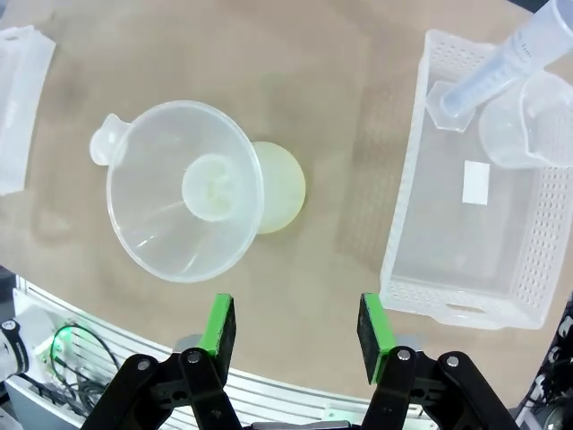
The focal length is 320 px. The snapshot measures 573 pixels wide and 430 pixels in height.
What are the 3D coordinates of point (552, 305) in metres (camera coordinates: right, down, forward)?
(0.376, 0.120, 0.345)

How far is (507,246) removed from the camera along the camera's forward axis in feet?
1.140

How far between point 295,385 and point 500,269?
311 mm

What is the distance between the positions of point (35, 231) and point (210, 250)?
18.20 inches

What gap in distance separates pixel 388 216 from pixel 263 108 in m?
0.193

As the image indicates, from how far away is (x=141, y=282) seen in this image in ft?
1.365

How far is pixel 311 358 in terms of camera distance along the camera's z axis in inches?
15.55

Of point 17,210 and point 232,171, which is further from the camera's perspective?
point 17,210

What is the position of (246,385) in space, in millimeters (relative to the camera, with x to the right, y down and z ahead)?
(-82, 311, 563)

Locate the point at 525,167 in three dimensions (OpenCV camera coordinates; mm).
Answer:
(262, -61, 292)

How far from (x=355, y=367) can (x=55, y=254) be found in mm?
493

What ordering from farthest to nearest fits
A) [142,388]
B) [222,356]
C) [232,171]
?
1. [232,171]
2. [222,356]
3. [142,388]

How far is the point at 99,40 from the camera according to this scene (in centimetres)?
38.6

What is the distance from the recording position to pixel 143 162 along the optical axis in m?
0.183

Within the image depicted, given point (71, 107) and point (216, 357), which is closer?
point (216, 357)

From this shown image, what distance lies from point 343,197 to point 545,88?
0.288 m

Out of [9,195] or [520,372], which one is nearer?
[520,372]

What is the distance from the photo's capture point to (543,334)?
34.9 centimetres

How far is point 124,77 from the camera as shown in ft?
1.269

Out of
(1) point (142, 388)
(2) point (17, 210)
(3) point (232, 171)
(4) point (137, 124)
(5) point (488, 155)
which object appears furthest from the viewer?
(2) point (17, 210)

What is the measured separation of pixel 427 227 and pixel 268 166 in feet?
0.652

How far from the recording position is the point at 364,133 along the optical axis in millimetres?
358

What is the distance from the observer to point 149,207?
19.5 cm
